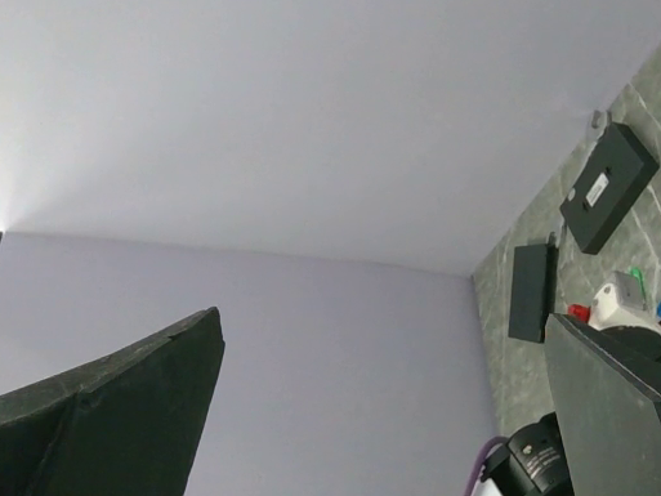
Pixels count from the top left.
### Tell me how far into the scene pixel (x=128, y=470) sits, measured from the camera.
Maybe 4.1 in.

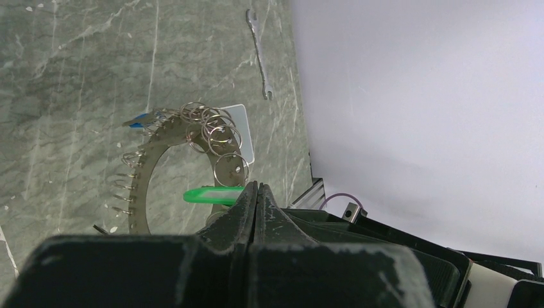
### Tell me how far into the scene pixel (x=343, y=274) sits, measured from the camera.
Maybe 1.2 in.

